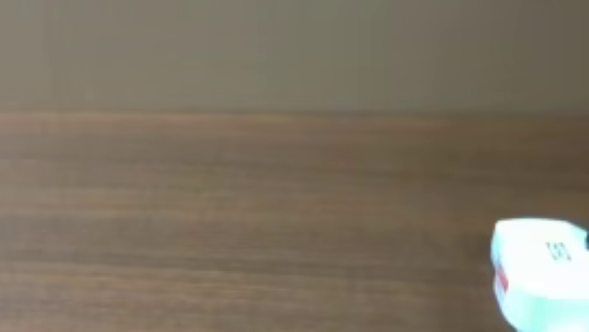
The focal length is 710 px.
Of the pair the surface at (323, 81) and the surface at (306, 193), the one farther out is the surface at (323, 81).
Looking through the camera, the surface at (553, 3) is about 59 centimetres away.
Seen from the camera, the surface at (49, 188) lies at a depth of 52 centimetres.
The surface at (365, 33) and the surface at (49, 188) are 29 centimetres apart.
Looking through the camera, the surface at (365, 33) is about 61 centimetres away.
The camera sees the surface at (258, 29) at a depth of 61 centimetres.
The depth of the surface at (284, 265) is 44 centimetres.
